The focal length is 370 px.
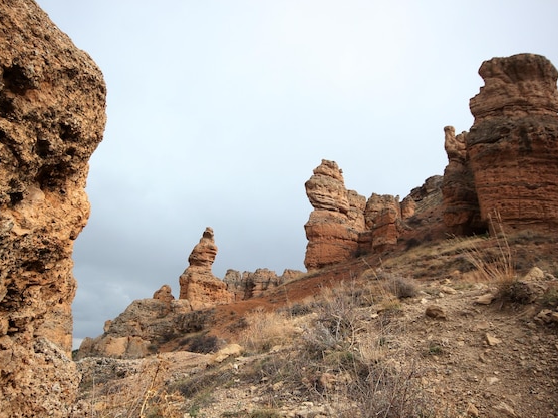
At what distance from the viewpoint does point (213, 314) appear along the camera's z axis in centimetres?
2419

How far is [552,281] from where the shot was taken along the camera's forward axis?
6244mm

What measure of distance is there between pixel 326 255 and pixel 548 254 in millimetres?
17009

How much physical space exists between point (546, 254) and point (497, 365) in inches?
495

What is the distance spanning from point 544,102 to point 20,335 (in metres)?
24.9

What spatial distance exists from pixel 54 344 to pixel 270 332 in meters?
6.24

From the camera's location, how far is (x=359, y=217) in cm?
3678

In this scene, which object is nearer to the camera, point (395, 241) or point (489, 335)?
point (489, 335)

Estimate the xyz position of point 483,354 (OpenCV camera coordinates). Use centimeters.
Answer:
(253, 180, 461)

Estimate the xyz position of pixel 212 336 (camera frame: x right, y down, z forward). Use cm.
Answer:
(-363, 691, 1983)

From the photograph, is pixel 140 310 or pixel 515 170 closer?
pixel 515 170

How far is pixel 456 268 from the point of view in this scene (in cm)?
1525

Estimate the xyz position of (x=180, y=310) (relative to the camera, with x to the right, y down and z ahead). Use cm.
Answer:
(-712, 729, 2624)

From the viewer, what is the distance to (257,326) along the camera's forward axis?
9731 millimetres

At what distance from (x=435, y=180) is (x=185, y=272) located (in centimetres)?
3236

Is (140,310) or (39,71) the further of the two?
(140,310)

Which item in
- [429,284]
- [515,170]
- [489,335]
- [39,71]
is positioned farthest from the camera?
[515,170]

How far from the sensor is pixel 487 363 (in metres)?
4.42

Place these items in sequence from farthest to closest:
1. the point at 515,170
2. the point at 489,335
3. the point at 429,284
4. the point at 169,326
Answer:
the point at 169,326
the point at 515,170
the point at 429,284
the point at 489,335

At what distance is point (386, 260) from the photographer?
2243 centimetres

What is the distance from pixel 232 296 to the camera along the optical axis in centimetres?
3855

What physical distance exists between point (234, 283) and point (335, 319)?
42128 mm

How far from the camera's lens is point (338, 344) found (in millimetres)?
5552
